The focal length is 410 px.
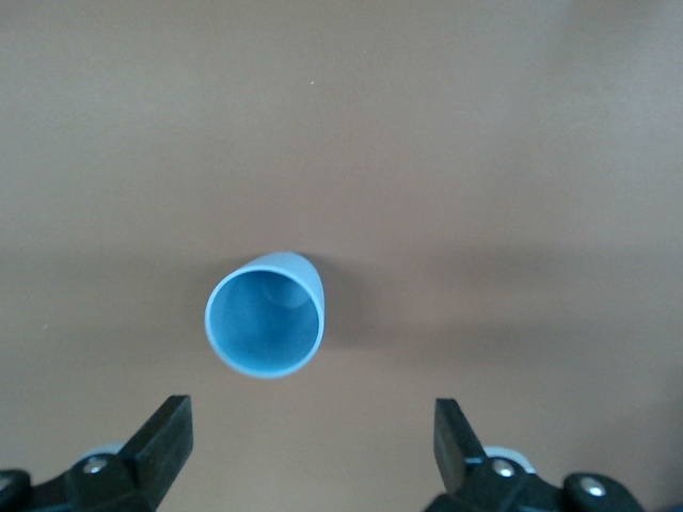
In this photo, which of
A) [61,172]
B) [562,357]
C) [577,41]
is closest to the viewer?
[577,41]

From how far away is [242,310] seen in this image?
1.099 ft

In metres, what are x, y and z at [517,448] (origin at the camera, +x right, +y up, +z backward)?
(0.174, -0.192, -0.412)

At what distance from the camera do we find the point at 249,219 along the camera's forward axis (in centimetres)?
36.8

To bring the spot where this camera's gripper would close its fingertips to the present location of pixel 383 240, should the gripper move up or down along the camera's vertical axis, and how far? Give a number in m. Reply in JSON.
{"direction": "up", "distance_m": 0.075}

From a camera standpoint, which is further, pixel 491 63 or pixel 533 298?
pixel 533 298

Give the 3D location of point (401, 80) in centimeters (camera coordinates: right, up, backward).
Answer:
(4.8, 14.7, -34.1)

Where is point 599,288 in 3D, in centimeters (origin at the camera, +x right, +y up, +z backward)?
(23.3, -2.8, -37.5)

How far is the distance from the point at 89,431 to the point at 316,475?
0.779 feet

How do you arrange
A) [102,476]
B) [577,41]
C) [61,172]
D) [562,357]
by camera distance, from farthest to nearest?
[562,357] > [61,172] > [577,41] > [102,476]

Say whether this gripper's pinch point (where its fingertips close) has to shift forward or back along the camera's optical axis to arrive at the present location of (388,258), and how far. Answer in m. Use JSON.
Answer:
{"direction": "forward", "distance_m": 0.209}

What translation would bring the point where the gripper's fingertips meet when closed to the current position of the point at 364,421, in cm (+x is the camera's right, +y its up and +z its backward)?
(3.1, -10.4, -24.5)

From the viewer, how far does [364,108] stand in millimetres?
346

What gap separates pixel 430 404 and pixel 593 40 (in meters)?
0.349

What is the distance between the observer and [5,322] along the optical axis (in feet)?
1.296

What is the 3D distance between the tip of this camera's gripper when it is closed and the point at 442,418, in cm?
5.3

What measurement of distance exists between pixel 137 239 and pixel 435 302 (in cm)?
28.0

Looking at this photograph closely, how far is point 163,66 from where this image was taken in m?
0.342

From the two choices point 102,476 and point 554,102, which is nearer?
point 102,476

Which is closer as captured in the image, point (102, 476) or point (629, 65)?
point (102, 476)

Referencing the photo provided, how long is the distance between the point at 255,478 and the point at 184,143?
33.9 centimetres

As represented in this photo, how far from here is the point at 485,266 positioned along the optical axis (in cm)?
37.2

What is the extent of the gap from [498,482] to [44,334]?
1.457 ft

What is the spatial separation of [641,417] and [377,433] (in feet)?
0.853

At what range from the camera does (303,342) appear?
31.4 cm

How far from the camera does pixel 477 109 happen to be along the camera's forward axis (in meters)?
0.344

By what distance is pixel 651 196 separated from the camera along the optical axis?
35.6cm
